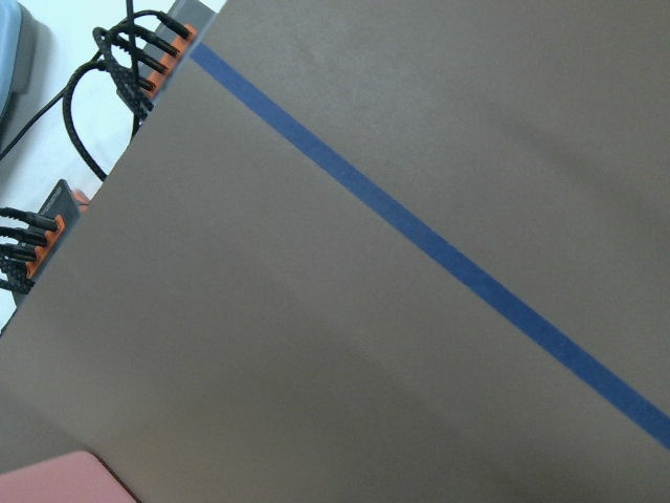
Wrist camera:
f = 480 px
Which of the point at x=483, y=292 and the point at x=57, y=391 is at the front, depth-wise? -> Of the point at x=483, y=292 and the point at x=57, y=391, the shallower in depth is the point at x=483, y=292.
Give an estimate of the distance between the point at x=157, y=400 and the point at x=57, y=391. -> Straight-line distance, the point at x=157, y=400 to the point at x=57, y=391: 6.6 cm.
If you measured from the camera, would the point at x=460, y=248 or the point at x=74, y=431 be closer? -> Of the point at x=74, y=431 and the point at x=460, y=248, the one nearer the lens is the point at x=460, y=248.
How far is the point at x=627, y=374 from me, looking through this camera? -> Judging by eye, the point at x=627, y=374 is 19.0 cm from the camera.
Depth reading at the point at x=267, y=390? -> The distance from the camera to the point at x=267, y=390 is 23.4 cm.
Can you tell how far the point at x=157, y=400 is from the camera? -> The distance from the camera to the point at x=157, y=400 comes out to 25.2 cm.
